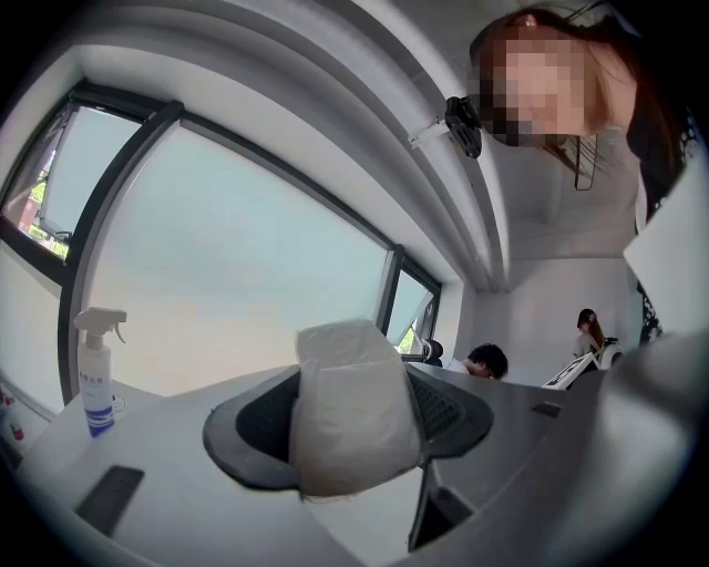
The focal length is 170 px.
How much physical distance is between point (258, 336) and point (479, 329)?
2.659 metres

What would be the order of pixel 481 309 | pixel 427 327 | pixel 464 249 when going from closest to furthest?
pixel 464 249 < pixel 427 327 < pixel 481 309

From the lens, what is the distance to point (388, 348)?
0.104 metres

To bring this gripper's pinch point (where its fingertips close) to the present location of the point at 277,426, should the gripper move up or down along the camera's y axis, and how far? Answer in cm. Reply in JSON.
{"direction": "down", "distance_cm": 2.6}

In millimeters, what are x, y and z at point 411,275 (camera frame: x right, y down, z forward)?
(562, -77, 1476)

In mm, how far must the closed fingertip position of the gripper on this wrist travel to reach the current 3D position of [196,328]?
793

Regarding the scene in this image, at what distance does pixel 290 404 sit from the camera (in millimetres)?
88

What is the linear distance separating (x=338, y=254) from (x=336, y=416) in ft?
3.206

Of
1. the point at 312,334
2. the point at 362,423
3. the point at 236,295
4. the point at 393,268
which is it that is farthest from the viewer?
the point at 393,268

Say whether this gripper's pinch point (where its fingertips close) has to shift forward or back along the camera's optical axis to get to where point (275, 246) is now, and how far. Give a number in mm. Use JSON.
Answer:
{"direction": "forward", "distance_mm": 663}

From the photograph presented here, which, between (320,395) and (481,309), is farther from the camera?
(481,309)

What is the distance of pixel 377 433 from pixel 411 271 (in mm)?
1465

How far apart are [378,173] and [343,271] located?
0.596 m

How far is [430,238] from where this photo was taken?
1.072 metres

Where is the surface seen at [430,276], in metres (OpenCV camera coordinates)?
(0.829, -0.075, 1.629)

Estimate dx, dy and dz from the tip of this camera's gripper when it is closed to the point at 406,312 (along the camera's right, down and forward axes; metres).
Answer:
(0.575, 0.254, 1.573)

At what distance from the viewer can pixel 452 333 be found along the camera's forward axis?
1.491 m

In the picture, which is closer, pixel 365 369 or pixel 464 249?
pixel 365 369

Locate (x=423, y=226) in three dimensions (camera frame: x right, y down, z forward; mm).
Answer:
(482, -376, 1014)

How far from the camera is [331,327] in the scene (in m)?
0.110

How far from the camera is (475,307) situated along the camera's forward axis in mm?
2143

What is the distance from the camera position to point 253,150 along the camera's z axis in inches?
24.10

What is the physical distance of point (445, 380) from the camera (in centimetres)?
7.0

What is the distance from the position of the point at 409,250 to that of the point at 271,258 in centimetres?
103.1

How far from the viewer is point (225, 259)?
62.7cm

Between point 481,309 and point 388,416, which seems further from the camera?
point 481,309

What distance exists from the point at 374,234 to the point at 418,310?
1104 mm
